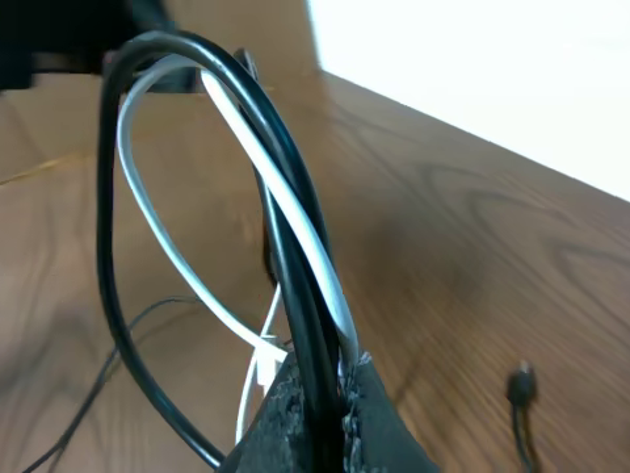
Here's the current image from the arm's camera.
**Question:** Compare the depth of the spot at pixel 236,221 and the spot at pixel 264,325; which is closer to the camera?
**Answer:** spot at pixel 264,325

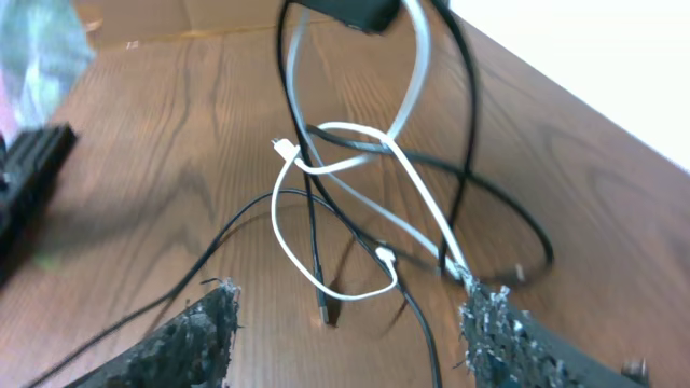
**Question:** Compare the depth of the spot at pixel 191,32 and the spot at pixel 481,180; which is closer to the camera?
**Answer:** spot at pixel 481,180

